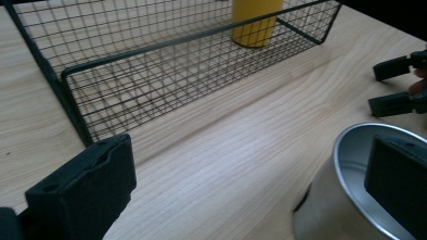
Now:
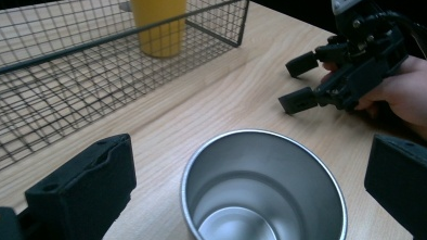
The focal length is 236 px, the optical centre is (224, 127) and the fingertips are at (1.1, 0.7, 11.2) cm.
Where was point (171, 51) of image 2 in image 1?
[259, 44]
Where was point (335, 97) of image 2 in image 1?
out of view
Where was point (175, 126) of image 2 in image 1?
[268, 113]
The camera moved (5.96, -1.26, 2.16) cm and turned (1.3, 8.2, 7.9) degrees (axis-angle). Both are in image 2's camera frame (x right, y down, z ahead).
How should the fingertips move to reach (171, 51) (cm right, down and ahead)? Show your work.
In image 1: (259, 44)
Lens distortion: small
Corrected for the turn = (259, 44) rotated by (-1.3, -8.2, -7.9) degrees = (214, 49)
Shift in x = 214 - 171 = 43 px
Pixels from centre = 214 - 224 = -10 px
Depth = (focal length * move right - pixels from centre * move ahead) / shift = (236 * 5.96 - (-10) * 2.16) / 43 = (1406.56 - (-21.6)) / 43 = 1428.16 / 43 = 33.2 cm
Right of the camera = (x - centre x) * depth / focal length = (171 - 224) * 33.2 / 236 = -7.5 cm
Down from the camera = (y - centre y) * depth / focal length = (51 - 127) * 33.2 / 236 = -10.7 cm
Offset = (right, down, depth) - fingertips = (-7.5, -10.7, 33.2) - (1.1, 0.7, 11.2) = (-8.6, -11.4, 22.0) cm
Between the fingers? no
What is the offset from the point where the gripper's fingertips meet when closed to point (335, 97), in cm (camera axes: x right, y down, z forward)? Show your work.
In image 1: out of view, so can't triangulate
Estimated depth: about 22.5 cm
Right of the camera = (x - centre x) * depth / focal length = (335 - 224) * 22.5 / 236 = 10.6 cm
Down from the camera = (y - centre y) * depth / focal length = (97 - 127) * 22.5 / 236 = -2.9 cm
Offset = (right, down, depth) - fingertips = (10.6, -2.9, 22.5) - (1.1, 0.7, 11.2) = (9.5, -3.6, 11.3) cm
Between the fingers? no
